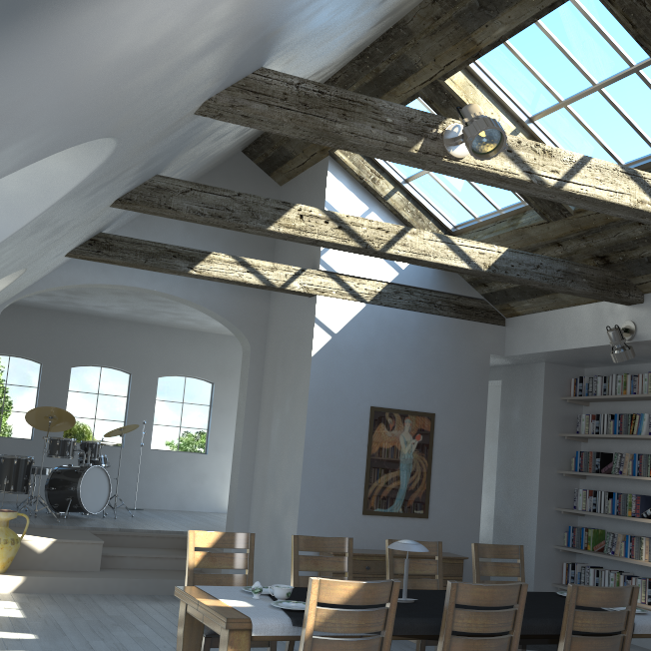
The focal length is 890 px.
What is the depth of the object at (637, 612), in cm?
564.6
